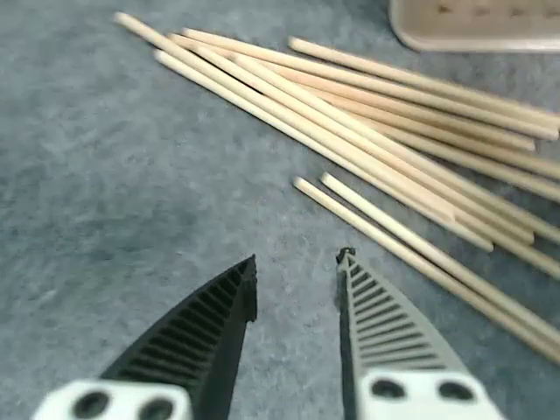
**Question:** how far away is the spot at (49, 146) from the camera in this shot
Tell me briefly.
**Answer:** Roughly 20.7cm.

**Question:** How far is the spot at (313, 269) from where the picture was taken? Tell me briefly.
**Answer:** I'd say 20.3cm.

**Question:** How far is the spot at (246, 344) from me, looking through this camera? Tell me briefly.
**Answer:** 20.2cm from the camera.

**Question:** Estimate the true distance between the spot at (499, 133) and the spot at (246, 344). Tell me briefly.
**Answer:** Somewhere around 16.8cm.

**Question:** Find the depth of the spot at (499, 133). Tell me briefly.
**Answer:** Depth: 20.2cm.

